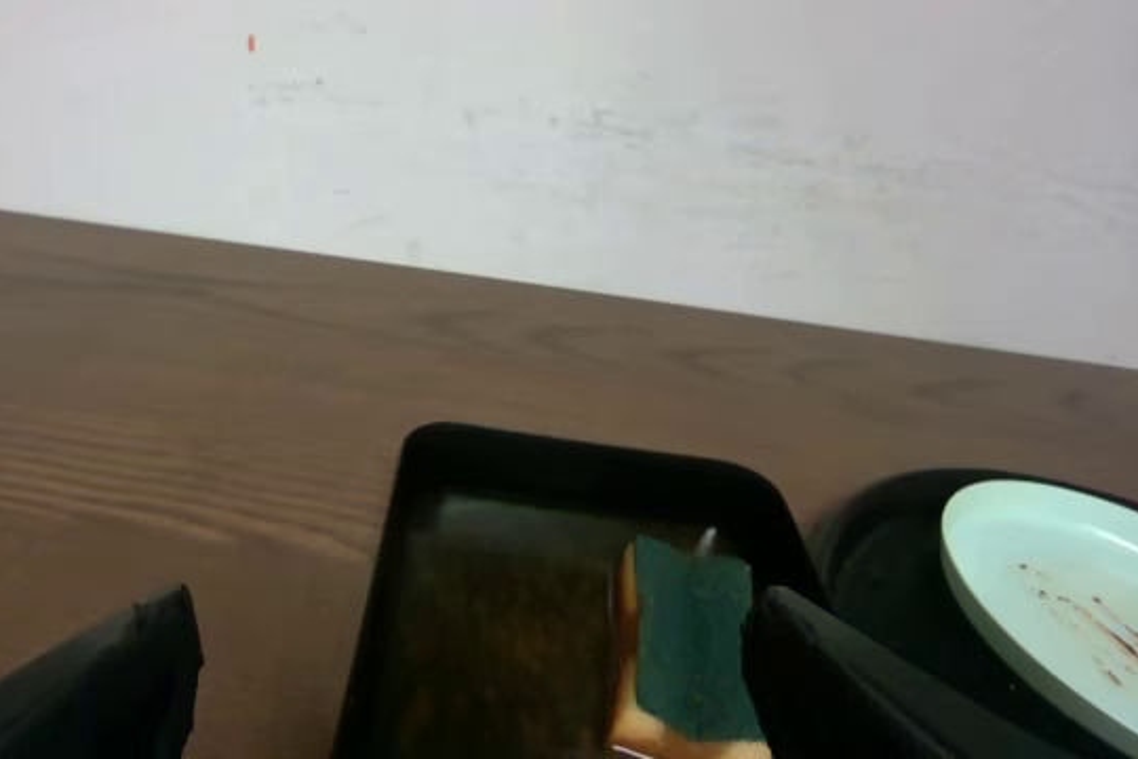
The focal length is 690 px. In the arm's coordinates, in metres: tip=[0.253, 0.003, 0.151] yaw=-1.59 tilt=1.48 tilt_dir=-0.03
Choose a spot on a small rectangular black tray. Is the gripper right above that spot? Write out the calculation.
Small rectangular black tray: pixel (521, 509)
Going straight down, the gripper lands: below the picture
Offset right in the picture ≈ 0.047 m
Offset up in the picture ≈ 0.205 m
Picture right, in the arm's axes = (cos(yaw), sin(yaw)) = (cos(-1.59), sin(-1.59)) = (-0.019, -1.000)
Picture up, in the arm's axes = (-sin(yaw), cos(yaw)) = (1.000, -0.019)
Move = offset right × picture right + offset up × picture up = 0.047 × (-0.019, -1.000) + 0.205 × (1.000, -0.019) = (0.204, -0.051) m
New position = tip + move = (0.253, 0.003) + (0.204, -0.051) = (0.457, -0.048) m
Length of the move = √(0.204² + (-0.051)²) = 0.210 m
Lined up (within 0.02 m)? 0.210 ≥ 0.02, so no
